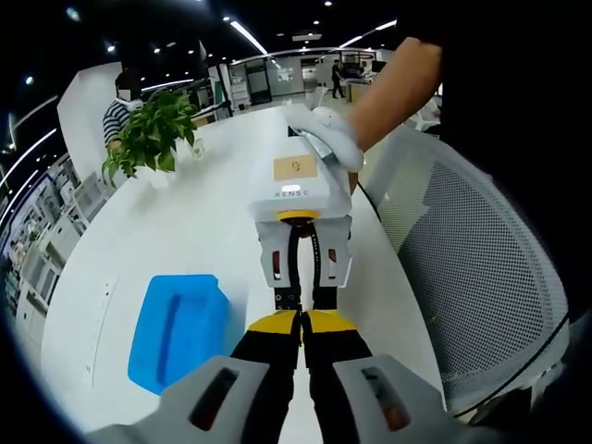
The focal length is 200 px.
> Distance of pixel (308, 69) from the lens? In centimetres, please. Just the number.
471.8
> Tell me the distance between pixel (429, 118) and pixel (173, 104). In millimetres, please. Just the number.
2162
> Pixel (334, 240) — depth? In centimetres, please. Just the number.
16.7
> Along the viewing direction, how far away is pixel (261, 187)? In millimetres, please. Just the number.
111
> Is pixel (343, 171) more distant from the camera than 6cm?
Yes.
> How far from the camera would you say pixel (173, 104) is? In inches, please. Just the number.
18.2
